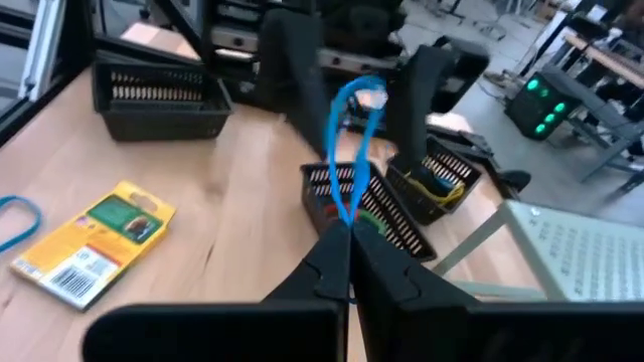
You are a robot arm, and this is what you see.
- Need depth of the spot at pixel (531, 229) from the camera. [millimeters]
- Approximately 277 millimeters.
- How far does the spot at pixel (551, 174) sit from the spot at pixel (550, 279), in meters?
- Approximately 3.026 meters.
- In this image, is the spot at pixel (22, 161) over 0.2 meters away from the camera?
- Yes.
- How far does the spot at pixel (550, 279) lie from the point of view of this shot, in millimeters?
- Approximately 243 millimeters.
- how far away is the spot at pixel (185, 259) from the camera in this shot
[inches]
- Approximately 12.6 inches.
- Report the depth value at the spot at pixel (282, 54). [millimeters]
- Approximately 178 millimeters.
